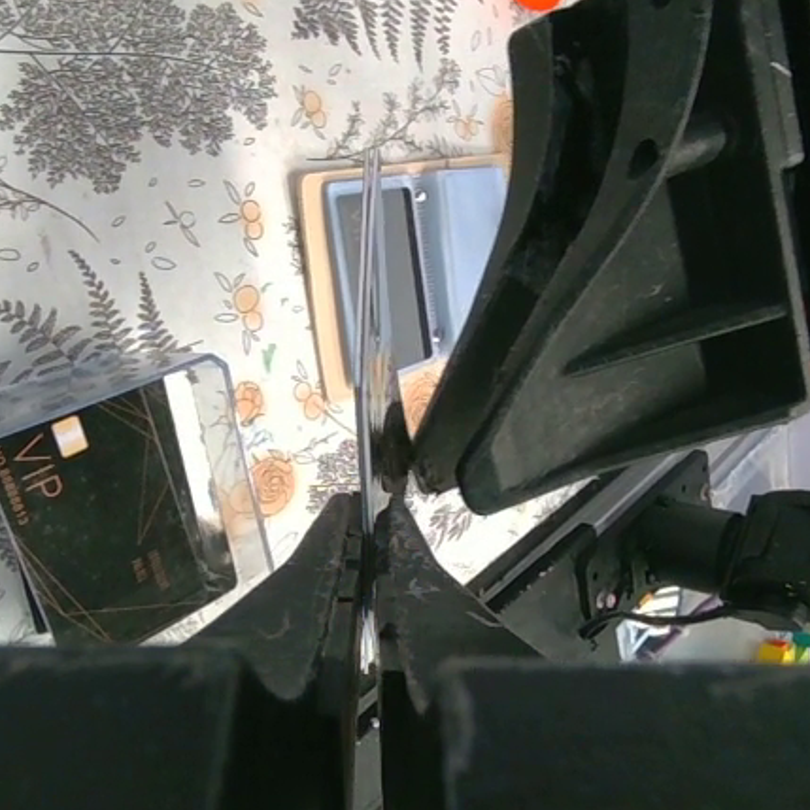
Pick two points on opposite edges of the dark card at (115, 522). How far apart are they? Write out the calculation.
True span ~ 5.7 cm
Endpoints: (21, 557), (190, 496)
Apparent span = sqrt((190 - 21)**2 + (557 - 496)**2) = 180 px
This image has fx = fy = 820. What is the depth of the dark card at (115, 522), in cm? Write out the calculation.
Depth = focal length * true span / apparent span = 820 * 5.7 / 180 = 26.0 cm
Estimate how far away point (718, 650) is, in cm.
74.5
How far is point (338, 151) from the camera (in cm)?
37.4
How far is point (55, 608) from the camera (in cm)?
24.7
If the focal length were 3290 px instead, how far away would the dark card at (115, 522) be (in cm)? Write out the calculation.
Depth = focal length * true span / apparent span = 3290 * 5.7 / 180 = 104.2 cm
